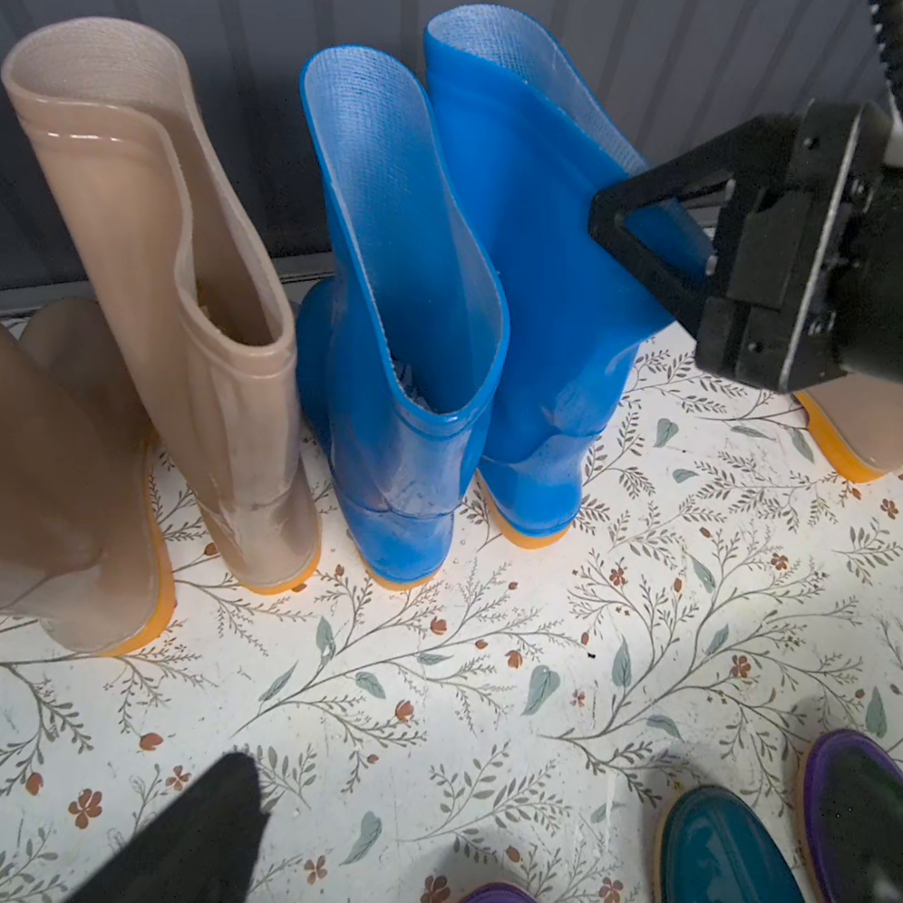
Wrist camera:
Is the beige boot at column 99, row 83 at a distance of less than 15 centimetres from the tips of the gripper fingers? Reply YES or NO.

NO

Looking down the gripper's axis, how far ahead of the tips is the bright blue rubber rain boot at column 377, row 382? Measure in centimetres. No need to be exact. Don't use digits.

twelve centimetres

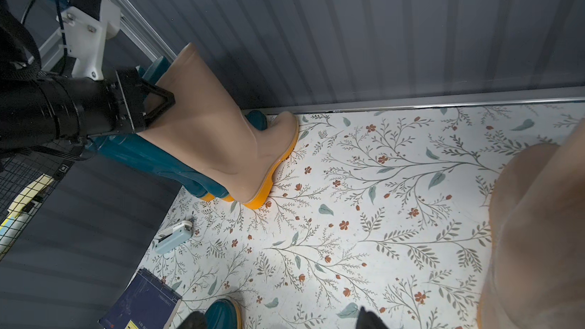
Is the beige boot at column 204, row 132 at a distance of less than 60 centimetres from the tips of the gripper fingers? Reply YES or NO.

YES

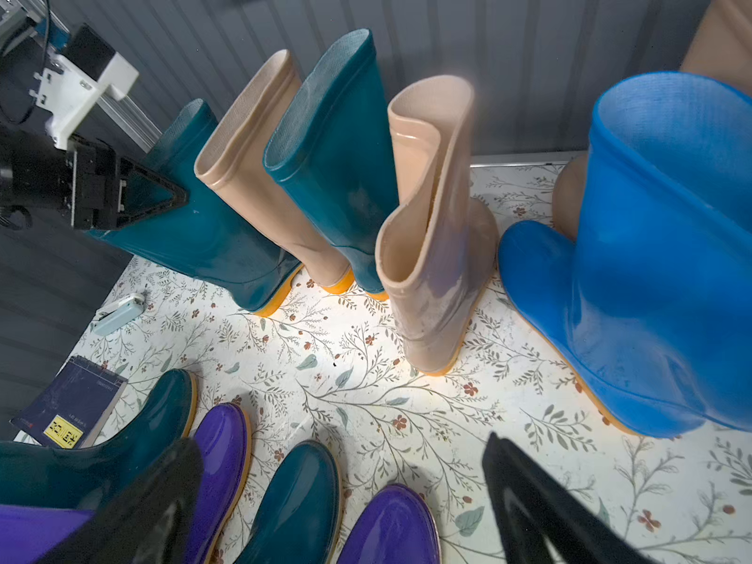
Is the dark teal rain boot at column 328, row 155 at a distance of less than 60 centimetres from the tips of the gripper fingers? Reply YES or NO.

YES

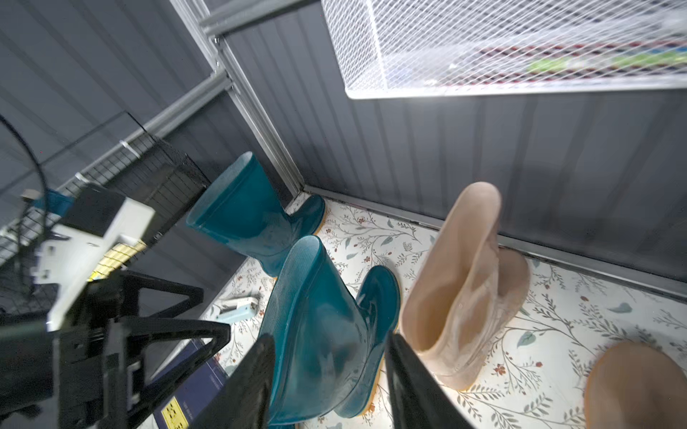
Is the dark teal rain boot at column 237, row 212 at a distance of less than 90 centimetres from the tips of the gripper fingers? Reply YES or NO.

YES

